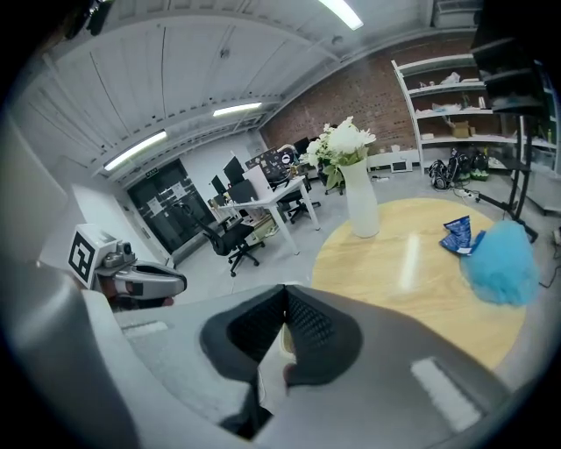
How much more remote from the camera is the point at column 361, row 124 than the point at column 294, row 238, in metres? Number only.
0.51
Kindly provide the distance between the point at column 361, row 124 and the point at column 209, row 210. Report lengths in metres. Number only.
4.92
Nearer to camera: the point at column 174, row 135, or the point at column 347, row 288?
point at column 347, row 288
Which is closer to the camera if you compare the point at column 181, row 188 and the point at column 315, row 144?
point at column 315, row 144
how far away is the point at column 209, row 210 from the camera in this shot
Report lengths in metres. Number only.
4.00
